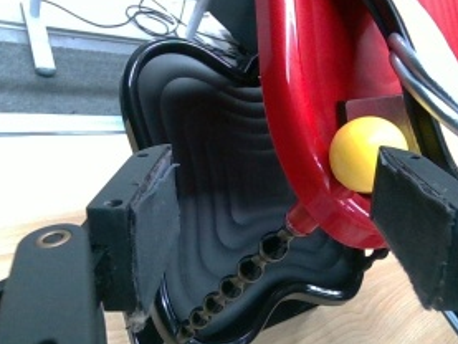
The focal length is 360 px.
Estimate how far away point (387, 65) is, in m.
0.225
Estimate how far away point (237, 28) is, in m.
2.138
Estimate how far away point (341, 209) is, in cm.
16.3
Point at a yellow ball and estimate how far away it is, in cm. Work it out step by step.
Position in the image: (367, 133)
Edge pixels: (339, 179), (386, 121)
Apparent span = √((386 - 339)² + (179 - 121)²) = 75 px
Physical span ≈ 3.0 cm
Depth = focal length · physical span / apparent span = 360 · 3.0 / 75 = 14.4 cm
